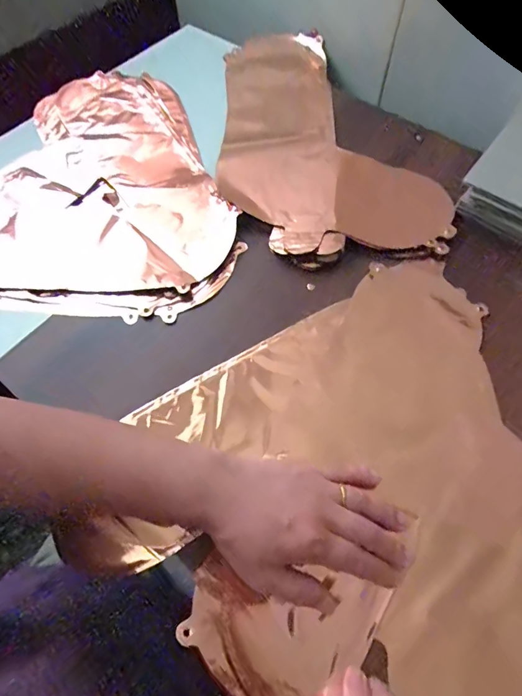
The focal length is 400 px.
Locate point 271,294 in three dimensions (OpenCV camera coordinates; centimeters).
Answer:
(1.2, -5.7, 42.4)

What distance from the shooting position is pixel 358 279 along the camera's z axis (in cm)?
42.1

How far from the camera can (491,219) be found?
44.4 cm

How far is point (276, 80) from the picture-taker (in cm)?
58.0

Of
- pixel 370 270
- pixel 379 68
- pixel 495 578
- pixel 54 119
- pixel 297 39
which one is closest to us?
pixel 495 578

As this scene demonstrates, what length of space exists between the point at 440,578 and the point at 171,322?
0.315 m

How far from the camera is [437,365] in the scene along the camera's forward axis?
1.226 feet

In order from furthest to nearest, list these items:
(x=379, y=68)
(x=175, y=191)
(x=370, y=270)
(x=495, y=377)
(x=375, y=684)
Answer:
(x=379, y=68) > (x=175, y=191) > (x=370, y=270) > (x=495, y=377) > (x=375, y=684)

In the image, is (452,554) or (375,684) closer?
(375,684)

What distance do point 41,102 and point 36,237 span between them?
0.253 m

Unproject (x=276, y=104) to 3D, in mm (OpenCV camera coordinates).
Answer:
(22, -339, 557)

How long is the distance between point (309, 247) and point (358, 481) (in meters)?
0.236

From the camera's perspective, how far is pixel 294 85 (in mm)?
565

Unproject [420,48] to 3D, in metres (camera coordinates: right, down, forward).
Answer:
(0.285, -0.537, 0.717)

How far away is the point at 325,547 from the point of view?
0.890ft

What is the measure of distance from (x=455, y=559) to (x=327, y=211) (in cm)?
36.5

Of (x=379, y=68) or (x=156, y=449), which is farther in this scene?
(x=379, y=68)

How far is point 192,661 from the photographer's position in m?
0.250

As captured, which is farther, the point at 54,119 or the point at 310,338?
the point at 54,119

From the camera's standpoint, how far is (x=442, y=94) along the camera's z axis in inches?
29.96

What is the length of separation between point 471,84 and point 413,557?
2.737ft

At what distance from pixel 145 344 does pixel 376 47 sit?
687 millimetres

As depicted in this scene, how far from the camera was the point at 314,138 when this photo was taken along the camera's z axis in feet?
1.670
